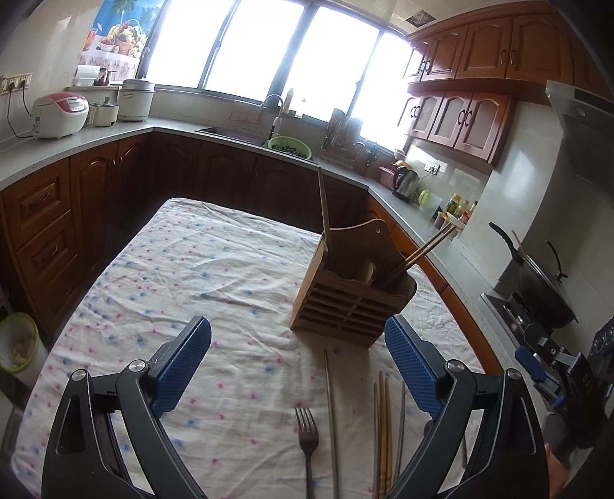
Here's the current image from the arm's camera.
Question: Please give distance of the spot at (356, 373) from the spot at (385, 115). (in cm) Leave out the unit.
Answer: 220.3

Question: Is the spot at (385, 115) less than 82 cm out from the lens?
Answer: nope

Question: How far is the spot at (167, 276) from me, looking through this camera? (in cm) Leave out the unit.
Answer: 33.7

